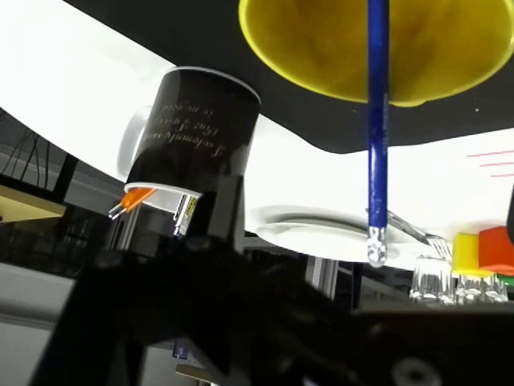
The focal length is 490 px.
the black mug how wide
Give it in cm. Format: JSON
Answer: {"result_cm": 8.2}
How far is the black mug from me, looking through this camera? Give it in cm. Format: JSON
Answer: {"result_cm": 36.1}
